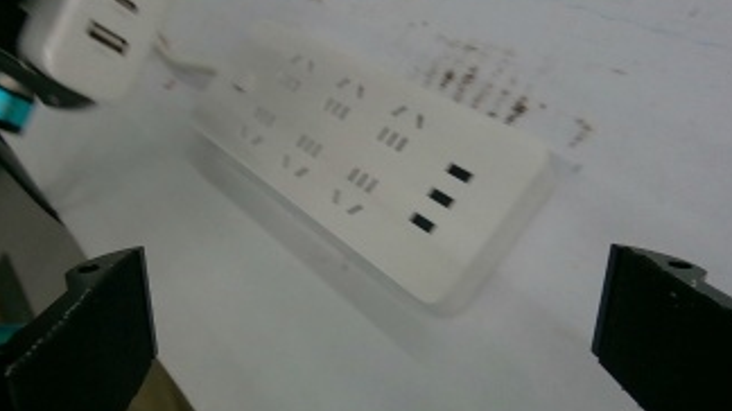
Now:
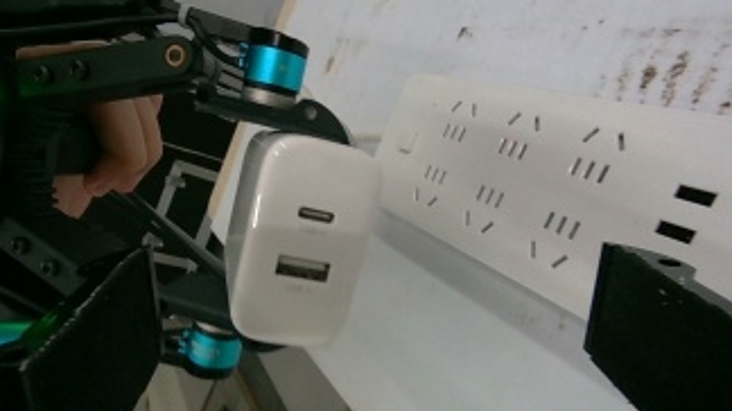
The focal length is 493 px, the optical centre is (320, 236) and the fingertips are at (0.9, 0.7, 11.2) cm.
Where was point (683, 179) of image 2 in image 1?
[455, 160]
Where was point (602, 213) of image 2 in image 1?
[394, 175]
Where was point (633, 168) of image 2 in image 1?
[424, 144]
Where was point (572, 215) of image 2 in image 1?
[373, 173]
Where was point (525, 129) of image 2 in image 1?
[350, 94]
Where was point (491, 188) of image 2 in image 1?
[311, 139]
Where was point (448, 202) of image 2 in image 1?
[271, 144]
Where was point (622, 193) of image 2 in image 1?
[412, 162]
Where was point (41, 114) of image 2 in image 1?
out of view
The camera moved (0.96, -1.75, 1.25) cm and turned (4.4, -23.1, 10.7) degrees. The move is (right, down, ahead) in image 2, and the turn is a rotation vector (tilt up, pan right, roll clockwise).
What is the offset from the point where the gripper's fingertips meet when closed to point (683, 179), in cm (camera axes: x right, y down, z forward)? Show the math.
Match in image 1: (455, 160)
Lens distortion: small
With the camera's turn undone = (455, 160) rotated by (-4.4, 23.1, -10.7) degrees = (688, 136)
Disparity in y = 136 − 179 = -43 px
Pixels from centre = 136 − 236 = -100 px
Depth = (focal length × move down − pixels from centre × move ahead) / disparity = (493 × (-1.75) − (-100) × 1.25) / (-43) = (-862.75 − (-125)) / (-43) = -737.75 / (-43) = 17.2 cm
Right of the camera = (x − centre x) × depth / focal length = (683 − 320) × 17.2 / 493 = 12.7 cm
Down from the camera = (y − centre y) × depth / focal length = (179 − 236) × 17.2 / 493 = -2.0 cm
From the fingertips = (right, down, depth) − fingertips = (12.7, -2.0, 17.2) − (0.9, 0.7, 11.2) = (11.8, -2.7, 6.0) cm
Between the fingers? no
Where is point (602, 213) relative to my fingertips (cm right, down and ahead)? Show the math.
Match in image 1: (394, 175)
Lens distortion: small
With the camera's turn undone = (394, 175) rotated by (-4.4, 23.1, -10.7) degrees = (609, 172)
Disparity in y = 172 − 213 = -41 px
Pixels from centre = 172 − 236 = -64 px
Depth = (focal length × move down − pixels from centre × move ahead) / disparity = (493 × (-1.75) − (-64) × 1.25) / (-41) = (-862.75 − (-80)) / (-41) = -782.75 / (-41) = 19.1 cm
Right of the camera = (x − centre x) × depth / focal length = (602 − 320) × 19.1 / 493 = 10.9 cm
Down from the camera = (y − centre y) × depth / focal length = (213 − 236) × 19.1 / 493 = -0.9 cm
From the fingertips = (right, down, depth) − fingertips = (10.9, -0.9, 19.1) − (0.9, 0.7, 11.2) = (10.0, -1.6, 7.9) cm
Between the fingers? no
